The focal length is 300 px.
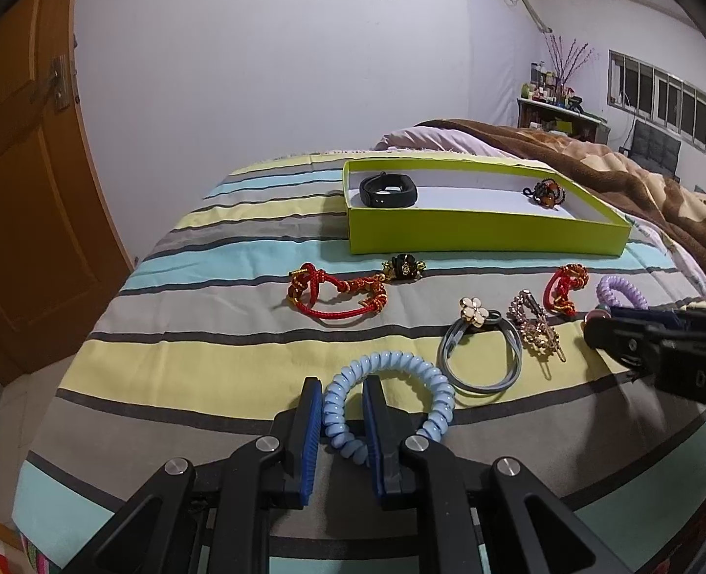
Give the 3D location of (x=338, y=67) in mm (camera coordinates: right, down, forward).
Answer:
(-58, -1018, 1117)

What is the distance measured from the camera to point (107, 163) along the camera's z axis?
82.9 centimetres

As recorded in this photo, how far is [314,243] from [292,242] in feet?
0.056

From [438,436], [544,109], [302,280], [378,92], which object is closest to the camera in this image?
[438,436]

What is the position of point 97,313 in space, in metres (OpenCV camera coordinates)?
(-0.909, 0.077, 0.782)

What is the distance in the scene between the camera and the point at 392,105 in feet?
4.473

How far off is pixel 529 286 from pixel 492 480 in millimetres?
155

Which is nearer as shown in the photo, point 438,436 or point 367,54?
point 438,436

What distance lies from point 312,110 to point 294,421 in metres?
1.393

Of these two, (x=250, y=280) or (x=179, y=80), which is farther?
(x=179, y=80)

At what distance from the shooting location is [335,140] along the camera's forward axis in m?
1.322

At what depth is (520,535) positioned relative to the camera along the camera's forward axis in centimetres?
3.9

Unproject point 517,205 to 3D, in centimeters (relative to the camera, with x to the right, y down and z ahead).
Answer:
(18.2, -9.3, 29.0)

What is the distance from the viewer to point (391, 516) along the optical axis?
0.080 meters

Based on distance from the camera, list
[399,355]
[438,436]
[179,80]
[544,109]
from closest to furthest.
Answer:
[438,436] → [399,355] → [179,80] → [544,109]

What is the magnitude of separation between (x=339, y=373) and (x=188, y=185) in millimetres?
1264

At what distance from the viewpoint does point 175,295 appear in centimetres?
18.6

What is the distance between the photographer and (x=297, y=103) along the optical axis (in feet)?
3.724

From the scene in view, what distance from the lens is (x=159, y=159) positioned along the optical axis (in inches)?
37.60

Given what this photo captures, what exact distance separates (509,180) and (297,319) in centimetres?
31.3

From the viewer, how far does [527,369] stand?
0.127 metres

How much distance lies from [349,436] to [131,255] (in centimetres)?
138.6

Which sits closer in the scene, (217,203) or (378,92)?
(217,203)
